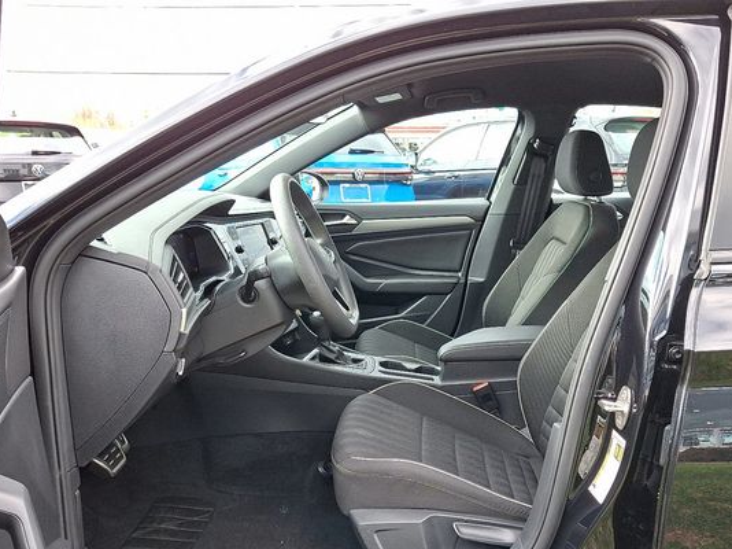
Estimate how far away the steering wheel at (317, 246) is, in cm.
134.4
